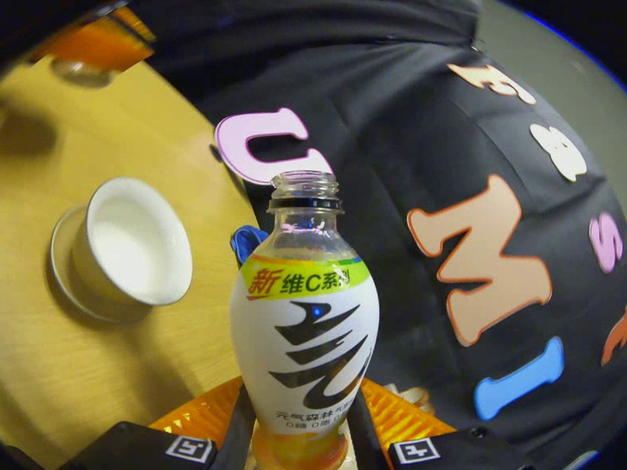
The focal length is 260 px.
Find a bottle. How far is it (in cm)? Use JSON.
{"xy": [304, 293], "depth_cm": 8.1}
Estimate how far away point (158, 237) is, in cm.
19.1
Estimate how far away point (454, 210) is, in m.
0.553
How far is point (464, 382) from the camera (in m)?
0.515
